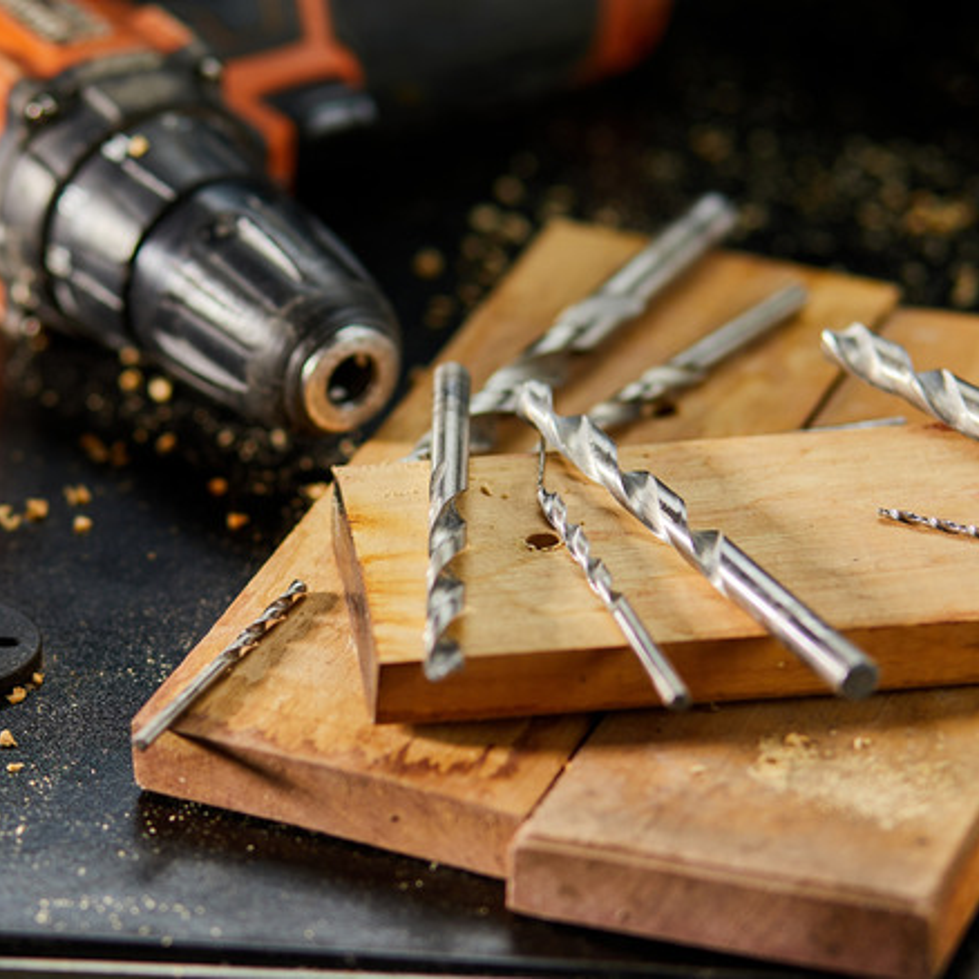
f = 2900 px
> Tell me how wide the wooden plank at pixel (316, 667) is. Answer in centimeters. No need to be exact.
6 cm.
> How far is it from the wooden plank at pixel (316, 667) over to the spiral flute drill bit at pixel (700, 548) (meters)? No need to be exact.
0.07 m.
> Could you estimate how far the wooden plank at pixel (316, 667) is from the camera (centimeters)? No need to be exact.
55 cm.
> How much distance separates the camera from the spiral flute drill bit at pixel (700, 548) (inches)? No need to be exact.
21 in.
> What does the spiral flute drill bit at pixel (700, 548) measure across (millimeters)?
8 mm.
